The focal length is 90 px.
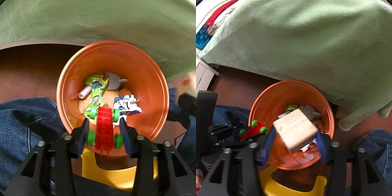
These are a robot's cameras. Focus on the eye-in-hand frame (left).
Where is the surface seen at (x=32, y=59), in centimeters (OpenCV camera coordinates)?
(-39.8, -22.4, 41.5)

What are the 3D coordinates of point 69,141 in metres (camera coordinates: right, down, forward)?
(-0.026, 0.037, 0.071)

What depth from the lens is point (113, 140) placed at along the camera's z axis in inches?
3.67

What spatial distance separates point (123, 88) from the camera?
1.038 feet

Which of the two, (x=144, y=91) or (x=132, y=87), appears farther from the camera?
(x=132, y=87)

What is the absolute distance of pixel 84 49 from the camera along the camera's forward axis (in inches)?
6.15

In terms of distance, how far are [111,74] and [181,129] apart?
29.82 inches

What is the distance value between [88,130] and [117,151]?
104 mm

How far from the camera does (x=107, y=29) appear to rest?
0.132 metres

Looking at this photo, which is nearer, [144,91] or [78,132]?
[78,132]

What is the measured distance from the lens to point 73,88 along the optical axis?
0.231 m

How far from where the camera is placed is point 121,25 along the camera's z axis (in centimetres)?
11.5

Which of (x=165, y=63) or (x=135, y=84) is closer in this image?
(x=165, y=63)

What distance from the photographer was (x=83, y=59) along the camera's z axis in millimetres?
182

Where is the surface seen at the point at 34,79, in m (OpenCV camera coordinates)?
(-0.346, -0.101, 0.411)

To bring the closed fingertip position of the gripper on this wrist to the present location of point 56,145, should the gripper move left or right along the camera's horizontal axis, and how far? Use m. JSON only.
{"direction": "left", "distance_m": 0.047}

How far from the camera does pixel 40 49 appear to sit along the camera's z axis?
1.365 ft

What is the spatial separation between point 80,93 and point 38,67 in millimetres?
345

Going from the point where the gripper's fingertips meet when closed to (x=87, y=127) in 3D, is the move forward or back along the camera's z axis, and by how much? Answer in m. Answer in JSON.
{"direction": "back", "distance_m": 0.029}

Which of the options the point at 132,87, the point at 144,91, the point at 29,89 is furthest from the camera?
the point at 29,89

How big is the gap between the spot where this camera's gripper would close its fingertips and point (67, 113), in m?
0.076

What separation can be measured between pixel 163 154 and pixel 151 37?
175 mm

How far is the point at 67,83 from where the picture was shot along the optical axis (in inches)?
7.01

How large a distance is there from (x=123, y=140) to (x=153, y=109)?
17.2cm

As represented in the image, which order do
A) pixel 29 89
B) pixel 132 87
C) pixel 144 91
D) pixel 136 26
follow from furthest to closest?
pixel 29 89 > pixel 132 87 > pixel 144 91 > pixel 136 26

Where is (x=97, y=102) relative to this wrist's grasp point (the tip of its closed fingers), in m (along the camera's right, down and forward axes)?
(-0.011, -0.022, 0.130)

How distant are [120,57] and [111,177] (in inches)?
13.19
